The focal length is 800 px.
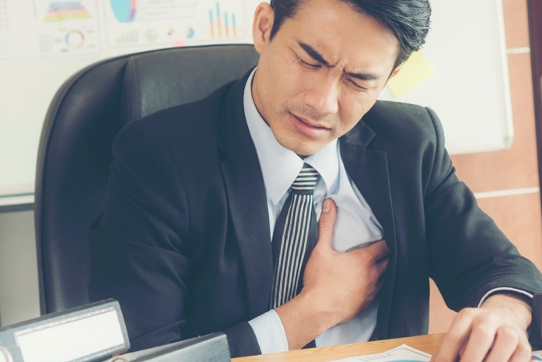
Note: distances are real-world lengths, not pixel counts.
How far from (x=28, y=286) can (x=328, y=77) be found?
57.1 inches

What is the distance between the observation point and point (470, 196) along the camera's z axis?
4.86 ft

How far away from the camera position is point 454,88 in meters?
2.41

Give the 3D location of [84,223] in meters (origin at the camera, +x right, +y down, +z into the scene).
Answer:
(-0.31, 0.07, 1.34)

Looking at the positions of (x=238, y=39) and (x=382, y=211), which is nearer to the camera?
(x=382, y=211)

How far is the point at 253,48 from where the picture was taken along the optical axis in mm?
1482

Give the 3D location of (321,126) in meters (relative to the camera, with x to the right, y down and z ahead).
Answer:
(0.08, -0.09, 1.29)

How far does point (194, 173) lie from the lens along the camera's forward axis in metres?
1.31

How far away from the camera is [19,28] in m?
2.27

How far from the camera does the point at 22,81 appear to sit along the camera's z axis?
227 cm

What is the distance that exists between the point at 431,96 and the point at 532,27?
1.61 meters

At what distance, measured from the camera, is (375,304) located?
4.55ft

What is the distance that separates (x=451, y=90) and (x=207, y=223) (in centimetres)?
132

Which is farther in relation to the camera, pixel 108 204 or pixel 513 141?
pixel 513 141

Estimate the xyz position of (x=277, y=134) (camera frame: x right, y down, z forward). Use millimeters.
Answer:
(12, -77, 1328)

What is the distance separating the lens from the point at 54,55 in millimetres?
2279

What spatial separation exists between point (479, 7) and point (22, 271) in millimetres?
1569

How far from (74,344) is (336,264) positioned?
0.63 m

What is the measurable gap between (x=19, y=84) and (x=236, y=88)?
1084 mm

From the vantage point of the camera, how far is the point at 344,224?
1401mm
